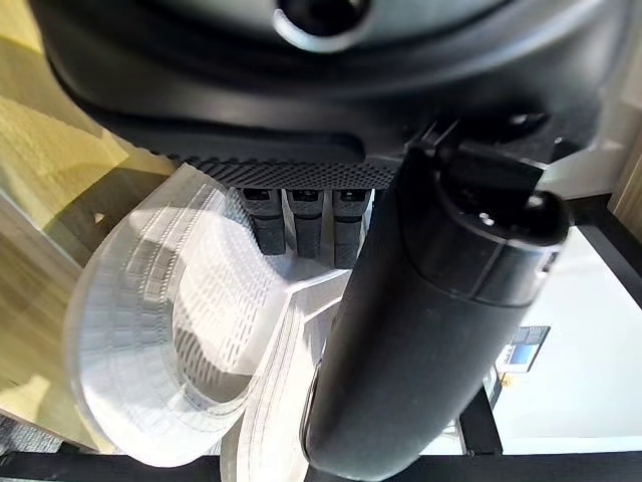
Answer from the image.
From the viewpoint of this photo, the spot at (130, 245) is 0.103 m away.
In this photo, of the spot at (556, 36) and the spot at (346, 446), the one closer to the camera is the spot at (556, 36).
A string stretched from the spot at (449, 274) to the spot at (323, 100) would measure 0.034 m.
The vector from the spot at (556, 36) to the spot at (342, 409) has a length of 0.075 m.
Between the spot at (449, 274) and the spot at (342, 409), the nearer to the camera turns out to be the spot at (449, 274).
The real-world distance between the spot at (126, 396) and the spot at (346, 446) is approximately 0.072 m.
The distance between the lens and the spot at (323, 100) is 0.048 m.
